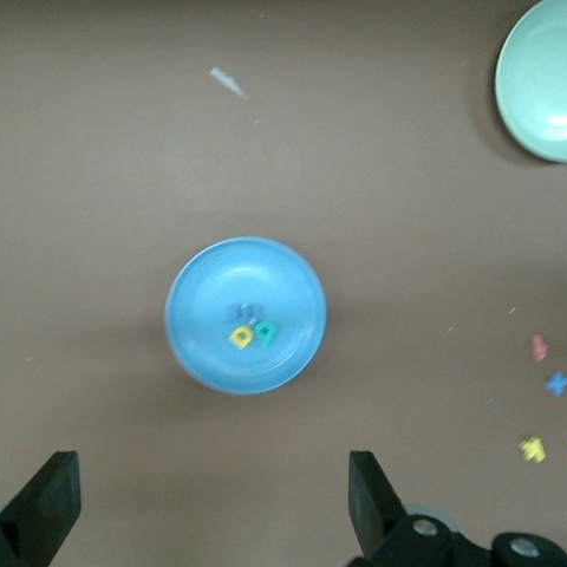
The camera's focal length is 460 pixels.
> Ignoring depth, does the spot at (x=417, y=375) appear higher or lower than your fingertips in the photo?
higher
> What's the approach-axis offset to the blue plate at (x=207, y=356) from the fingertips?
around 41.7cm
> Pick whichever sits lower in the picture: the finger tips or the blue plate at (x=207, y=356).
the finger tips
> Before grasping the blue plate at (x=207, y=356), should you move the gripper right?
no
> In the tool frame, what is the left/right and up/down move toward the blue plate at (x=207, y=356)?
left 3.8cm, then down 6.1cm
